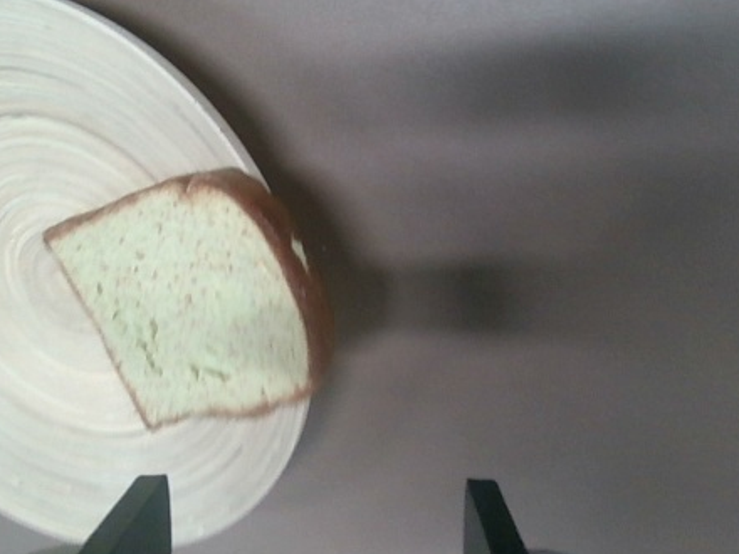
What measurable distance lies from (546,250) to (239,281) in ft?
0.437

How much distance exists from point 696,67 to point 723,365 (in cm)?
12.9

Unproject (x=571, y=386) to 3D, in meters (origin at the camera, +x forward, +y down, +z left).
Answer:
(0.308, 0.052, -0.096)

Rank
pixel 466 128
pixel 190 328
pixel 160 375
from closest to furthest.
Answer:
pixel 466 128, pixel 190 328, pixel 160 375

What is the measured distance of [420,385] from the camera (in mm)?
330

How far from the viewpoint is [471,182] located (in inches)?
11.18

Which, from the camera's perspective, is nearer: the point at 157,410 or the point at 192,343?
the point at 192,343

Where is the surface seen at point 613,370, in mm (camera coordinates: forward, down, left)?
(299, 43, -112)

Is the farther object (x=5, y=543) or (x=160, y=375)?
(x=5, y=543)

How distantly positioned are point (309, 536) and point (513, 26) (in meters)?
0.303

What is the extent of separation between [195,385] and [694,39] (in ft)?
0.846

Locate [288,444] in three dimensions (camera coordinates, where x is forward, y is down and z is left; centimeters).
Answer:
(31.6, 8.1, 3.9)

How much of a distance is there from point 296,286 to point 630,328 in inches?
5.91

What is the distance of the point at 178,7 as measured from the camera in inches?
11.38

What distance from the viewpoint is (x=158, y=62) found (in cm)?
25.6

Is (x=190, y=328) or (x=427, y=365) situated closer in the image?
(x=190, y=328)

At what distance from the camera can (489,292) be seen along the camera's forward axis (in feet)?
0.985

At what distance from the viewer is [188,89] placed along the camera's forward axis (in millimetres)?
258

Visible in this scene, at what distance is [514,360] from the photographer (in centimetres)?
31.0

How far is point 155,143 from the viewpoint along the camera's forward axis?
0.291 meters

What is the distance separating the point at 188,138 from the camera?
10.88 inches

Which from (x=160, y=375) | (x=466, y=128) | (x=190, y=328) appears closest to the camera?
(x=466, y=128)

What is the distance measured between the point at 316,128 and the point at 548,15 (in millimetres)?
108
